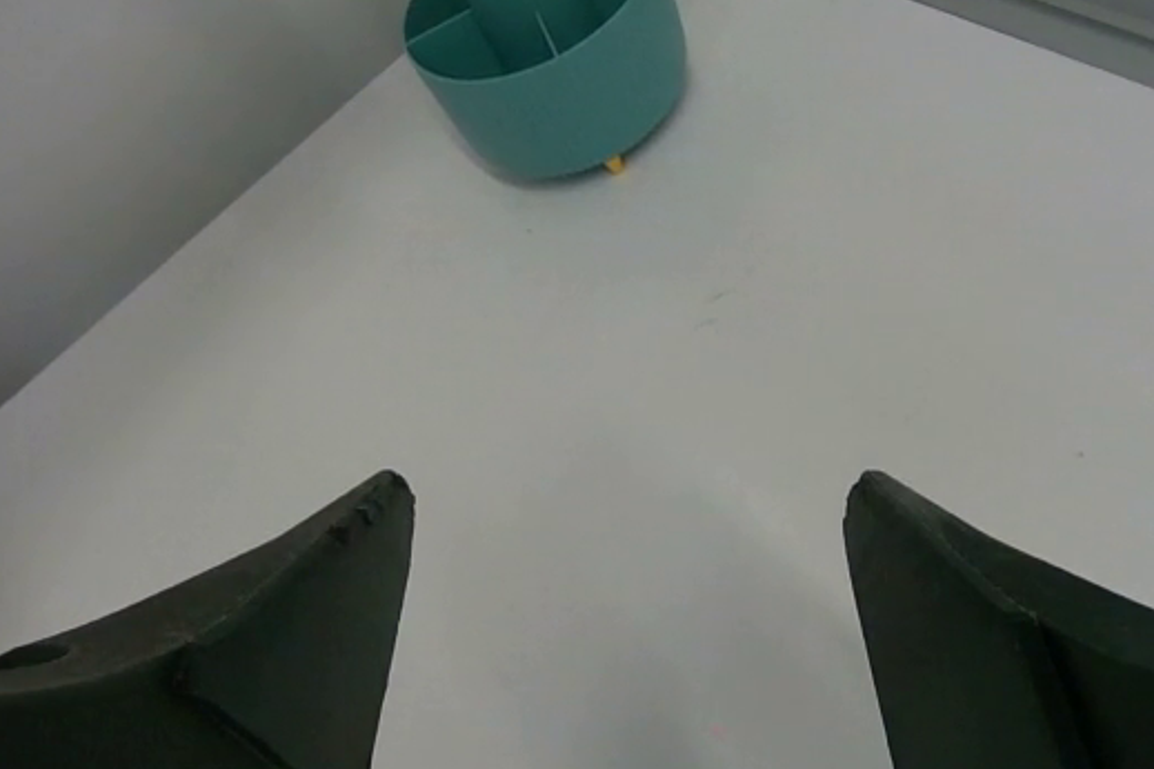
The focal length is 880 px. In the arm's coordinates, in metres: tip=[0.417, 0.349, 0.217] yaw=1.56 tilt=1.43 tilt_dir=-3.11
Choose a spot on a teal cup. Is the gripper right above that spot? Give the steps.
Teal cup: at (543, 41)
Going straight down, the gripper lands at: (816, 735)
Error right in the picture ≈ -0.090 m
Error up in the picture ≈ 0.332 m
Picture right, in the arm's axes = (cos(yaw), sin(yaw)) = (cos(1.56), sin(1.56)) = (0.011, 1.000)
Picture up, in the arm's axes = (-sin(yaw), cos(yaw)) = (-1.000, 0.011)
Move = error right × picture right + error up × picture up = -0.090 × (0.011, 1.000) + 0.332 × (-1.000, 0.011) = (-0.333, -0.086) m
Goal = tip + move = (0.417, 0.349) + (-0.333, -0.086) = (0.084, 0.263) m
Length of the move = √((-0.333)² + (-0.086)²) = 0.344 m
Lined up (within 0.02 m)? 0.344 ≥ 0.02, so no
